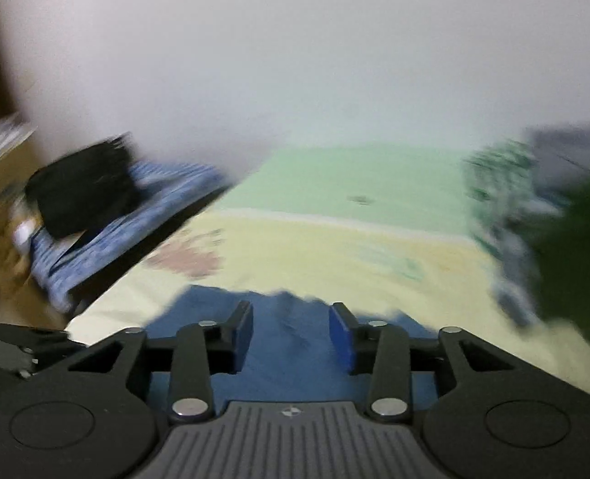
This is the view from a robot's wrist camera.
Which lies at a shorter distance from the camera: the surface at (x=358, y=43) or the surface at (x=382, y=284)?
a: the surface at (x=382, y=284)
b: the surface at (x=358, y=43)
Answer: a
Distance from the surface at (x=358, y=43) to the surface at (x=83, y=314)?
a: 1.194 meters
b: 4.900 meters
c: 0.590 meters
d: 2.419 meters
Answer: c
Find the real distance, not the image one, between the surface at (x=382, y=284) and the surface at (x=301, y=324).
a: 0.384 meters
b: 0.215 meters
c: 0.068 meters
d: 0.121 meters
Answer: d
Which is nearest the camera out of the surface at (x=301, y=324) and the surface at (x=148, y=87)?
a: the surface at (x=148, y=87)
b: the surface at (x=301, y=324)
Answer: b
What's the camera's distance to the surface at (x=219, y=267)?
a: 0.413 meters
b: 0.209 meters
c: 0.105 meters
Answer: a
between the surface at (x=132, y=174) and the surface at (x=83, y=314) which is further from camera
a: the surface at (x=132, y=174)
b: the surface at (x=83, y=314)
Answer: a
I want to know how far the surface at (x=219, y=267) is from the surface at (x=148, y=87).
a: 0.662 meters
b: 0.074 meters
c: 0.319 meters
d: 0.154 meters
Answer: a
